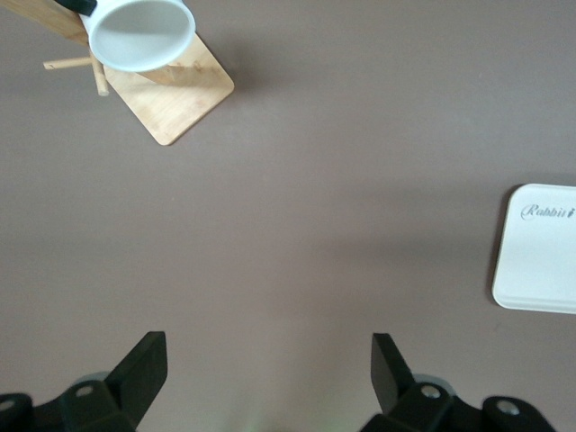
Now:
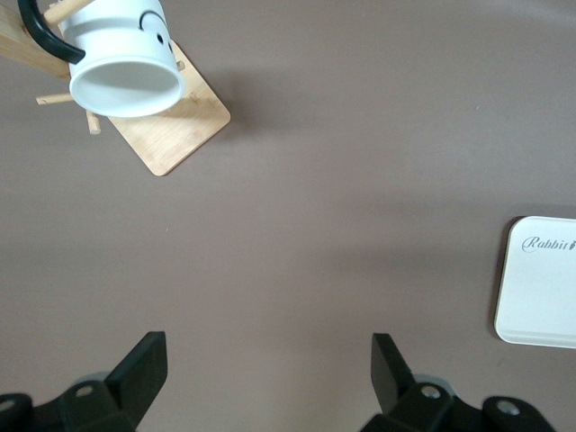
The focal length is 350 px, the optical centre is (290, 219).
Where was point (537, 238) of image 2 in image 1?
[536, 206]
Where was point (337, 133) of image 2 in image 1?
[339, 102]
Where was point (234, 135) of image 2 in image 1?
[238, 104]
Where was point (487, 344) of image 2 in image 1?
[484, 310]
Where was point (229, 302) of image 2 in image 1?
[234, 270]
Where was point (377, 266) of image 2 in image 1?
[378, 234]
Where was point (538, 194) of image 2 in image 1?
[538, 162]
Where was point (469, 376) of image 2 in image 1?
[466, 340]
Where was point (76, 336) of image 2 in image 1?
[87, 302]
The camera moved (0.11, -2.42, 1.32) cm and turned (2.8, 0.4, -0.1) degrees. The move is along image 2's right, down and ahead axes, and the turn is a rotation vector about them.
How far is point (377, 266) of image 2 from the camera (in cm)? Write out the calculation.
Same point in image 1: (378, 234)
Lens distortion: small
With the camera's turn undone = (378, 234) rotated by (-2.8, -0.4, 0.1) degrees = (376, 251)
Shift in y = 251 - 266 = -15 px
Pixels from centre = 251 - 219 = 32 px
Depth = (focal length * move down - pixels from centre * move ahead) / shift = (350 * (-2.42) - 32 * 1.32) / (-15) = (-847 - 42.24) / (-15) = -889.24 / (-15) = 59.3 cm
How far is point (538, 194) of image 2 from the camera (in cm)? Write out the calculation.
Same point in image 1: (538, 162)
Lens distortion: small
With the camera's turn undone = (538, 162) rotated by (-2.8, -0.4, 0.1) degrees = (533, 180)
Shift in y = 180 - 194 = -14 px
Pixels from centre = 180 - 219 = -39 px
Depth = (focal length * move down - pixels from centre * move ahead) / shift = (350 * (-2.42) - (-39) * 1.32) / (-14) = (-847 - (-51.48)) / (-14) = -795.52 / (-14) = 56.8 cm
